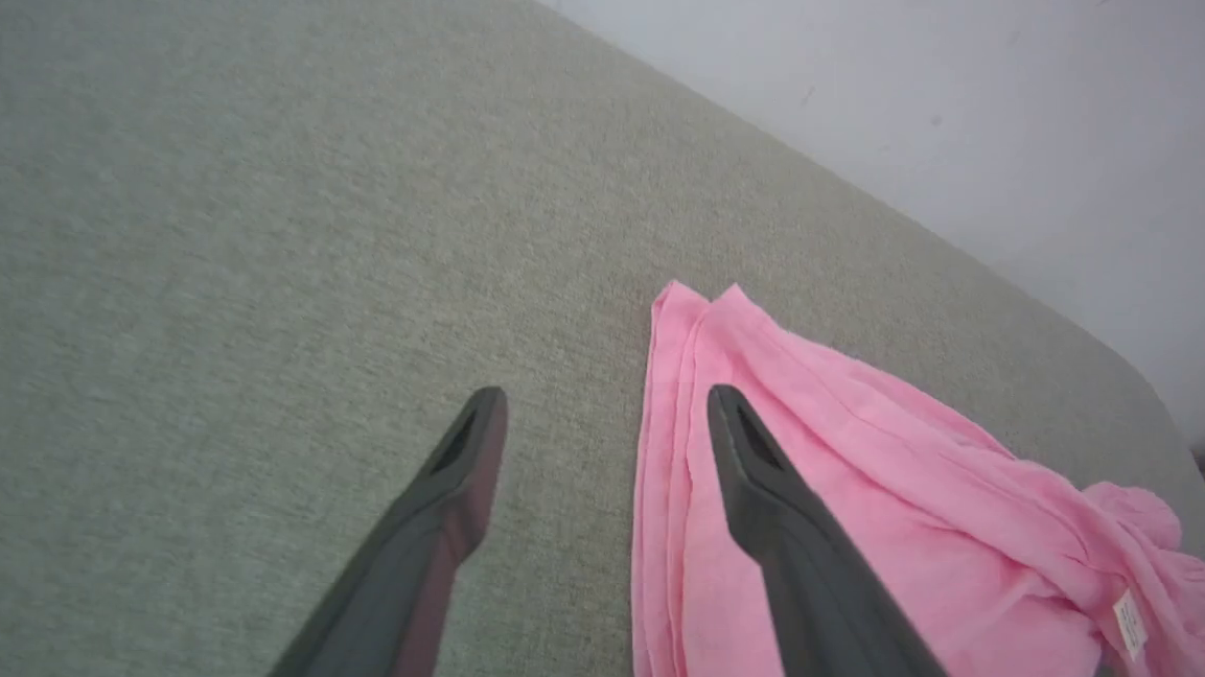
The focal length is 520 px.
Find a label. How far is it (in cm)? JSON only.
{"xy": [1125, 610], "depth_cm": 22.0}
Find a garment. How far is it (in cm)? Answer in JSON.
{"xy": [1009, 556], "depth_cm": 21.8}
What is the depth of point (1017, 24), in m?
0.425
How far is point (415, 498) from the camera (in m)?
0.074
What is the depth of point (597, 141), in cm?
27.8
